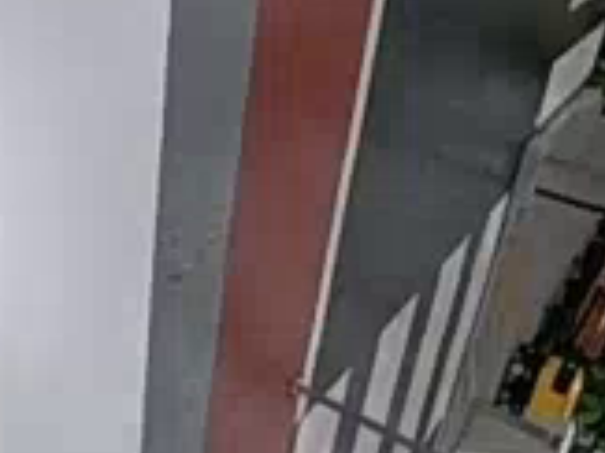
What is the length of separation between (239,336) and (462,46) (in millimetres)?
2013

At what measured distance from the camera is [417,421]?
6.251m

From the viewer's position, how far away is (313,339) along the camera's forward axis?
366.3cm

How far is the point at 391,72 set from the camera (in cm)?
337.6

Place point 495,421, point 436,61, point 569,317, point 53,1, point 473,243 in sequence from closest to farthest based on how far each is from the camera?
1. point 53,1
2. point 436,61
3. point 473,243
4. point 495,421
5. point 569,317

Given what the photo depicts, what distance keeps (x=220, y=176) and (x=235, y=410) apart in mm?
1128

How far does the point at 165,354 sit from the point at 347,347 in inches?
71.85

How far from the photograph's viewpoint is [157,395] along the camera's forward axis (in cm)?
251.4

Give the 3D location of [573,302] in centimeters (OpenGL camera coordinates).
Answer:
(311.4, -88.4, -1040.5)

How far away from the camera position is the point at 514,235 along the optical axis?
6925 millimetres

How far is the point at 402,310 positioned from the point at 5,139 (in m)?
4.499

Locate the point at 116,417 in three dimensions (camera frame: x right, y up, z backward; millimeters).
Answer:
(-150, -155, -643)

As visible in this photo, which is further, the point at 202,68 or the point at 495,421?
the point at 495,421

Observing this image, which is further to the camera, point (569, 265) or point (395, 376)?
point (569, 265)

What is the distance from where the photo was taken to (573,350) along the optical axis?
10.011 m

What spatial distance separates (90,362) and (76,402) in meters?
0.033

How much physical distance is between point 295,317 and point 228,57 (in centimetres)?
144.1

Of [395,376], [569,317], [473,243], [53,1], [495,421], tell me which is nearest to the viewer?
[53,1]

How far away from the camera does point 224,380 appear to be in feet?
9.602

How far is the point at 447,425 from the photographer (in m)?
7.219

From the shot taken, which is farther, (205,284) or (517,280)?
(517,280)

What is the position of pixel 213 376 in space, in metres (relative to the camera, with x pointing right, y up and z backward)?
(-0.318, -0.524, -2.830)

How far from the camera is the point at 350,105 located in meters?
3.110
